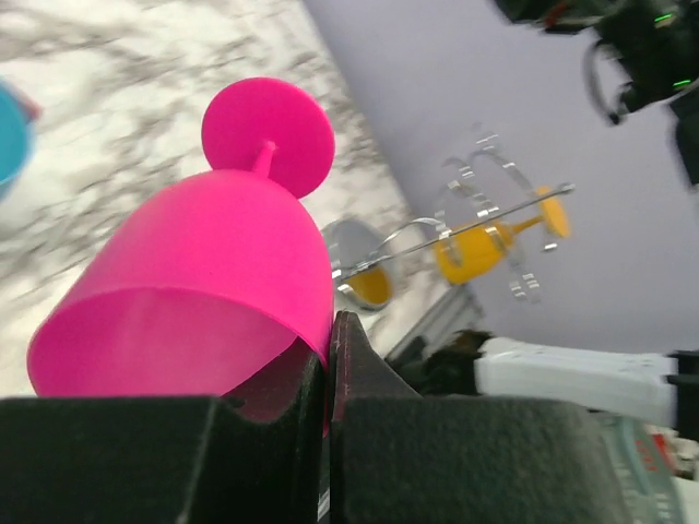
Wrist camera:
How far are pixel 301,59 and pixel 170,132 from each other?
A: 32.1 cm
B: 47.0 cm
A
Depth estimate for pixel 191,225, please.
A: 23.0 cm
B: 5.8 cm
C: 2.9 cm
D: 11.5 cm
D
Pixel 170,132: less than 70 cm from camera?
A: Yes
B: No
A
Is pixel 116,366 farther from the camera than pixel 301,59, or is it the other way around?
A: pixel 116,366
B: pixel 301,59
B
